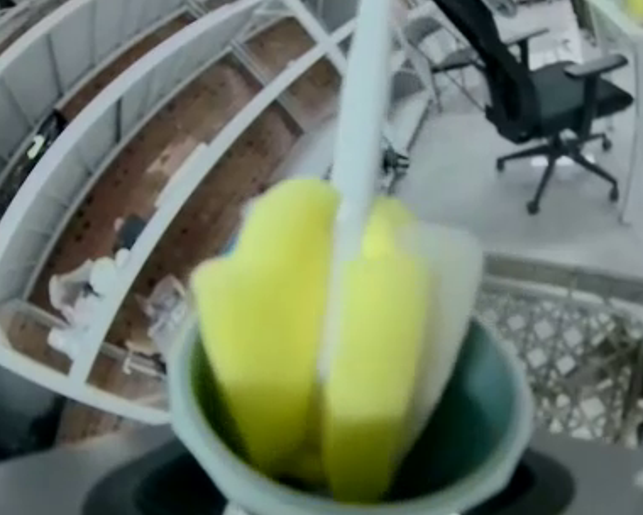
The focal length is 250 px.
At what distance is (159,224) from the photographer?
2.555ft

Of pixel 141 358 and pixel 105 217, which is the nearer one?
pixel 141 358

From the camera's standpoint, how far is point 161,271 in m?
1.31

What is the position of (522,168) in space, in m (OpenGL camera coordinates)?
(1.063, 0.509, -1.127)

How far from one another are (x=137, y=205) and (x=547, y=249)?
1.95 metres

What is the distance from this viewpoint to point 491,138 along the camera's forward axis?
4.616 feet

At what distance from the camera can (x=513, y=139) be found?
84.8cm

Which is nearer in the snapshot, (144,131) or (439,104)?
(144,131)

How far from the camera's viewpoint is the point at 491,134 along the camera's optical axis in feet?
4.68

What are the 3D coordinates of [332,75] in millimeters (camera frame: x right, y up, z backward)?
(80, 1632, -2062)

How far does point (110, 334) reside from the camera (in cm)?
111.5

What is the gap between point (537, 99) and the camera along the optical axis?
0.67 meters

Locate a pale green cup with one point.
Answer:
(349, 512)

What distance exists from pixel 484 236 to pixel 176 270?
1.62 meters

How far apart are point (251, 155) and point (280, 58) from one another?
823 millimetres

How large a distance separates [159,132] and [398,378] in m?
1.70

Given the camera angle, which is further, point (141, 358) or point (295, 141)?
point (295, 141)

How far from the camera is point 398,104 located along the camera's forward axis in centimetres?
216.3
